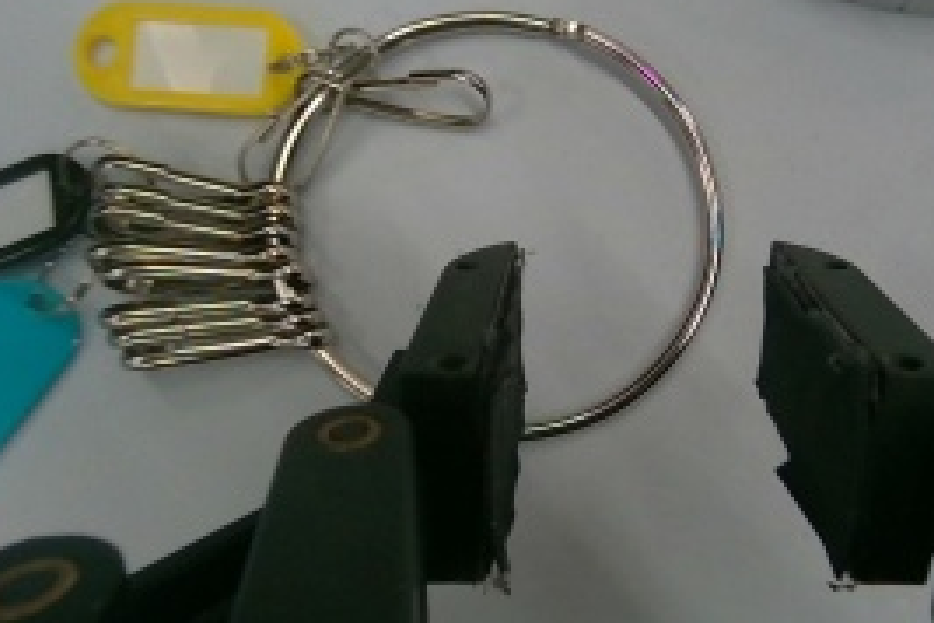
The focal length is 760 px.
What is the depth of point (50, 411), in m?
0.151
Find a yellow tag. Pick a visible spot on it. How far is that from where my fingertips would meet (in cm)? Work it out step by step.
Where the fingertips would meet: pixel (639, 306), depth: about 11.2 cm
Yellow tag: pixel (169, 57), depth: about 15.4 cm
Forward = object depth - fingertip depth = 15.4 - 11.2 = 4.2 cm
Right of the fingertips: about -9.2 cm
Down from the fingertips: about -4.8 cm
Total distance = sqrt(forward^2 + right^2 + down^2) = sqrt(4.2^2 + (-9.2)^2 + (-4.8)^2) = 11.2 cm
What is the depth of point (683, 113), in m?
0.152
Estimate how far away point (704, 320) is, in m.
0.152
